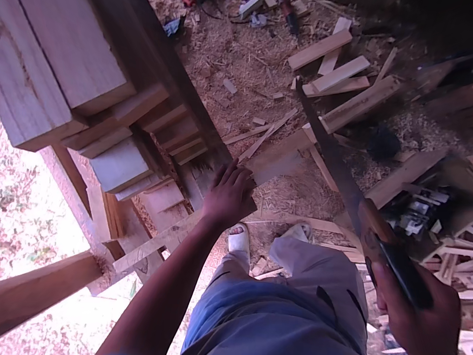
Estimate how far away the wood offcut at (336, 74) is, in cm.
130.2
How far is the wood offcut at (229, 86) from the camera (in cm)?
132.8
